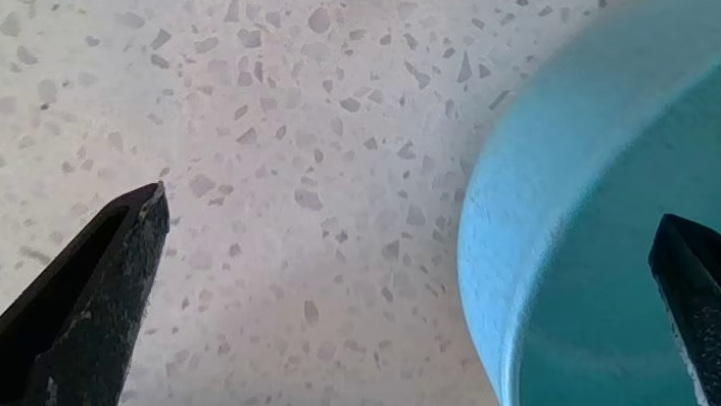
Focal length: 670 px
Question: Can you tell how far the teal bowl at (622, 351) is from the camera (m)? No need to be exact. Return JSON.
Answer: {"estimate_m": 0.17}

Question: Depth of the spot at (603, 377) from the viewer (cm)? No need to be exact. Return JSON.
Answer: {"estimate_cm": 17}

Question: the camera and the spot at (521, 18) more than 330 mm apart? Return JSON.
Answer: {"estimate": false}

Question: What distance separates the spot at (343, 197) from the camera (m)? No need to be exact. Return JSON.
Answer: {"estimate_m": 0.15}

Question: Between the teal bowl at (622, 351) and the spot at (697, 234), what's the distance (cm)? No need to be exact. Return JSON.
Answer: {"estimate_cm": 8}

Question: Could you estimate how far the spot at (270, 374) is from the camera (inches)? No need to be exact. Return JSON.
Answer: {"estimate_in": 6}

